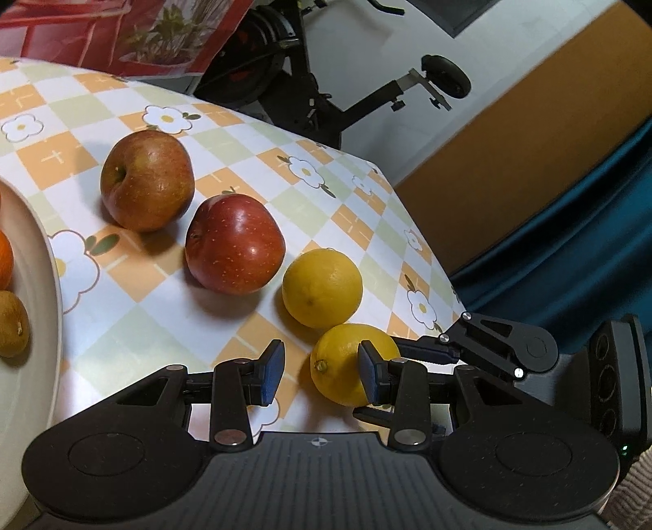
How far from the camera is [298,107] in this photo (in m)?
1.019

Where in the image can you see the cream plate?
[38,228]

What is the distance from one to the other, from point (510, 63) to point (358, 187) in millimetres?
1179

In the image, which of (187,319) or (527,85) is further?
(527,85)

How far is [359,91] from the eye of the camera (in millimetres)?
1164

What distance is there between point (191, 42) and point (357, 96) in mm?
745

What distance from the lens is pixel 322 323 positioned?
0.644 feet

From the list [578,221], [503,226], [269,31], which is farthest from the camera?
[269,31]

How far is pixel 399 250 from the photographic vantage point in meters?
0.403

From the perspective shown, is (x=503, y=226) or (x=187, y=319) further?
(x=503, y=226)

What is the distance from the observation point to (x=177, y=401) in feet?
0.253

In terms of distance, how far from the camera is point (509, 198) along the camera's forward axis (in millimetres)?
708

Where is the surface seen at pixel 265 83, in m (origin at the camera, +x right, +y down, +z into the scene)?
(-0.219, -0.766, 1.028)

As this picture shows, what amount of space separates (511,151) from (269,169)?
68.9 cm

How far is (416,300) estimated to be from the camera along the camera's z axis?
35.7 cm

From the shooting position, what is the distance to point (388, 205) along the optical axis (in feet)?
1.562

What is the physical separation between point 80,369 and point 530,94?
3.113ft

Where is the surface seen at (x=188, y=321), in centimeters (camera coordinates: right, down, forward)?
(-7.8, 2.7, 16.6)
